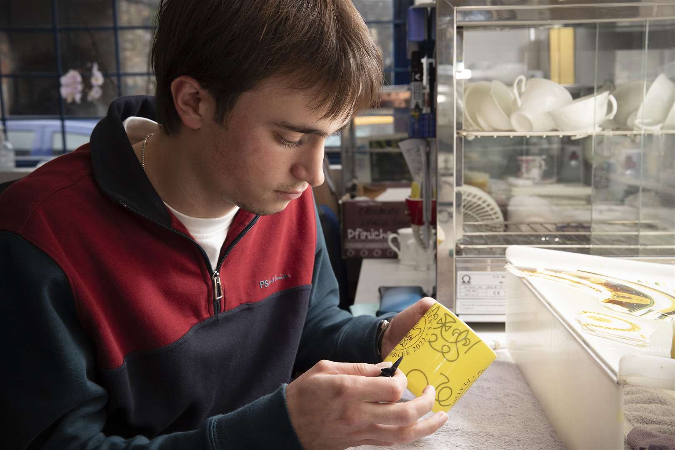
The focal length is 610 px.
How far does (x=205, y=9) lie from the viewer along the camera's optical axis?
0.86m

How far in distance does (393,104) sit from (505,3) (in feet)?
4.86

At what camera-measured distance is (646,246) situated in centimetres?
142

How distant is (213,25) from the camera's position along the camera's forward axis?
2.81 ft

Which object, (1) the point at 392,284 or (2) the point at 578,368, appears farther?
(1) the point at 392,284

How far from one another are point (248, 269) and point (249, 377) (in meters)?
0.20

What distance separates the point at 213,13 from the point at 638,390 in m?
0.72

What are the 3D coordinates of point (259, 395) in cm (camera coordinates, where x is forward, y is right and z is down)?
(113, -14, 32)

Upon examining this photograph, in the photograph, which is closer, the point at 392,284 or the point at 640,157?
the point at 640,157

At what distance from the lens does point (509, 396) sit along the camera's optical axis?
38.7 inches

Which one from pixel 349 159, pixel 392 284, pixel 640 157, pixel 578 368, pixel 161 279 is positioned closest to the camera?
pixel 578 368

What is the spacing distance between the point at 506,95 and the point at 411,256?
758 mm

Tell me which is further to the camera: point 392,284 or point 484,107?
point 392,284

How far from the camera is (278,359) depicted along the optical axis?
1150 millimetres

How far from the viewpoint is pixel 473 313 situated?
140 cm

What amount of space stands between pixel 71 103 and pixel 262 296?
3474mm

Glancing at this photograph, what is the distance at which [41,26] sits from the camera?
12.8 feet

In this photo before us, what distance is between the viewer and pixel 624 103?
1.45 m

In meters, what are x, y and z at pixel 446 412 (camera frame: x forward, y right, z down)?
(0.80, 0.14, 0.25)

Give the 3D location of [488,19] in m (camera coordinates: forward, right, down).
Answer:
(1.34, 0.33, -0.45)

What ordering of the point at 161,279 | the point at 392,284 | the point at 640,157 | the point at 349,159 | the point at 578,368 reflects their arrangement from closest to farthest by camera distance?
1. the point at 578,368
2. the point at 161,279
3. the point at 640,157
4. the point at 392,284
5. the point at 349,159

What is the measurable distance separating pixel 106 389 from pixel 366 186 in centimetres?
198

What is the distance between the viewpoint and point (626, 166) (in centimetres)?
145
